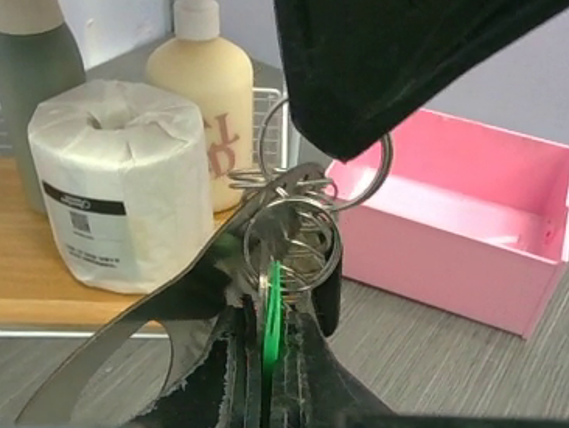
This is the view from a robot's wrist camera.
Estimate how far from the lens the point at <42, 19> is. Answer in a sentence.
The point at <42, 19> sits 40.0 cm from the camera.
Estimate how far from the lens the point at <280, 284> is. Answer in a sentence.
The point at <280, 284> sits 12.9 cm from the camera.
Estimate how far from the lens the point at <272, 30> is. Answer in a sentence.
The point at <272, 30> sits 73.9 cm from the camera.
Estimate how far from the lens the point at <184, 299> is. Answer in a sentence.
The point at <184, 299> sits 15.5 cm from the camera.
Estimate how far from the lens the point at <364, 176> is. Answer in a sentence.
The point at <364, 176> sits 53.9 cm from the camera.
